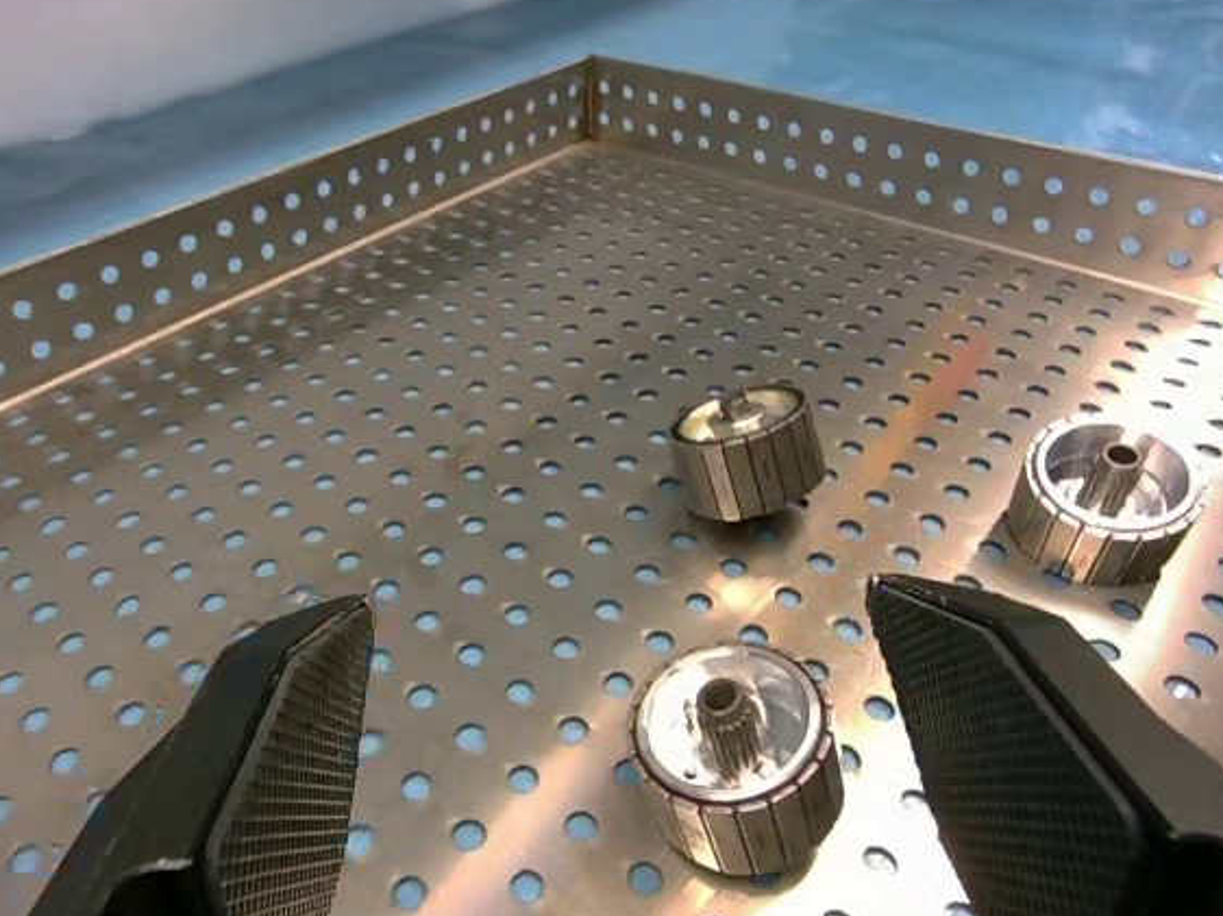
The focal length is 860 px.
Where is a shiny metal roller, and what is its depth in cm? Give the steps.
Position in the image: (1108, 501)
Edges: (1079, 582), (1134, 428)
Span in the image = sqrt((1134 - 1079)**2 + (582 - 428)**2) = 164 px
True span ~ 4.0 cm
Depth = focal length * true span / span in the image = 860 * 4.0 / 164 = 21.0 cm
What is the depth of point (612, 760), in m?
0.18
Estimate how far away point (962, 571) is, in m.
0.21
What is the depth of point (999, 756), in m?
0.08
